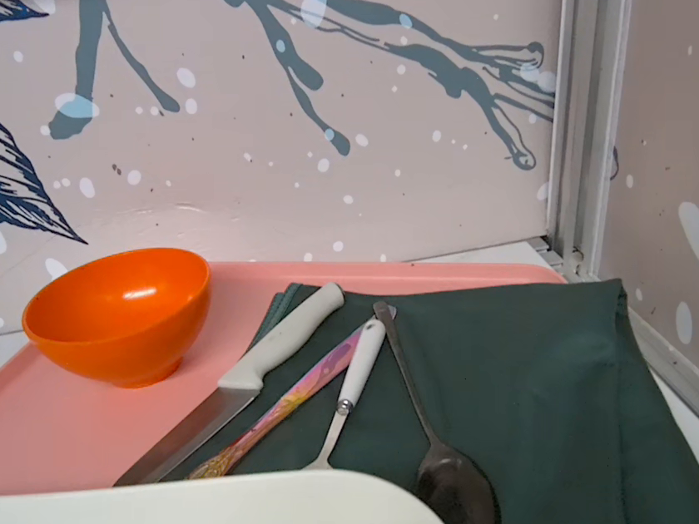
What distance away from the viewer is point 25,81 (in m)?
0.46

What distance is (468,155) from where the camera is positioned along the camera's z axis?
52.9 centimetres

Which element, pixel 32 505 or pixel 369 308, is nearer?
pixel 32 505

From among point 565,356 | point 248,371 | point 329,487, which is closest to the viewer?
point 329,487

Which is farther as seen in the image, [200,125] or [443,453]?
[200,125]

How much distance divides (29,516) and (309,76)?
38.0 cm

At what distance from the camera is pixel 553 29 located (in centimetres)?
50.5

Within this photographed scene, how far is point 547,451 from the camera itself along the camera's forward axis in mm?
265

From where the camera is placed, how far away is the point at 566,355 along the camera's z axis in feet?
1.01

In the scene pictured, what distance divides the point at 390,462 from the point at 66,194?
14.28 inches

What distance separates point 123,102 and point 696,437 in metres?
0.46

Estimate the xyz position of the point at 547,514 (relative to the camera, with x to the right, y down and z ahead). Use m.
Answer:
(0.090, 0.106, 0.237)

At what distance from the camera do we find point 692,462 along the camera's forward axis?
0.788ft

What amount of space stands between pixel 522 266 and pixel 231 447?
250 mm

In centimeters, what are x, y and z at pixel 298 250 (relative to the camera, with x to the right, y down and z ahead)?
(-4.5, -0.7, 52.9)

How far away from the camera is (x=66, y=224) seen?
49.5 centimetres

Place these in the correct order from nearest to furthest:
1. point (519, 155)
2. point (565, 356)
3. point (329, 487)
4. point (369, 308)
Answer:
point (329, 487) → point (565, 356) → point (369, 308) → point (519, 155)

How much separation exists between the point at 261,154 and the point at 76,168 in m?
0.15

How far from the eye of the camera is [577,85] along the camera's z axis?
472mm

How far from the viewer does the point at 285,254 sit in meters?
0.53

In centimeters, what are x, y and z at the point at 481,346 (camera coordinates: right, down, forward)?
(8.2, 4.9, 33.5)

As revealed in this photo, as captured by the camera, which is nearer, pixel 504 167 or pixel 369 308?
pixel 369 308

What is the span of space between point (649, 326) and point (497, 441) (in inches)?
9.72
